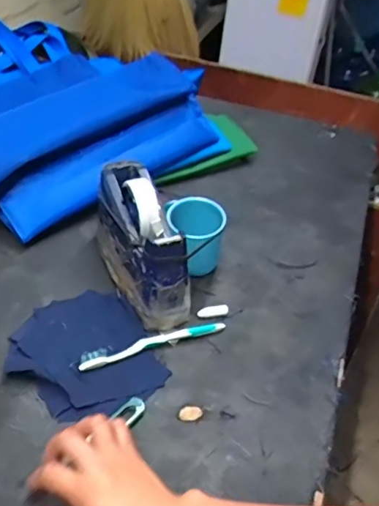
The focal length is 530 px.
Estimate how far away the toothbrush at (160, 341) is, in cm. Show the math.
Edges: (78, 367), (224, 323)
Real size across the view ≈ 17.3 cm
Apparent size = √((224 − 78)² + (367 − 323)²) = 152 px
Depth = focal length × real size / apparent size = 530 × 17.3 / 152 = 60.3 cm
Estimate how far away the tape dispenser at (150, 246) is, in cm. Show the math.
Edges: (103, 167), (185, 322)
Real size across the view ≈ 21.8 cm
Apparent size = √((185 − 103)² + (322 − 167)²) = 175 px
Depth = focal length × real size / apparent size = 530 × 21.8 / 175 = 66.0 cm
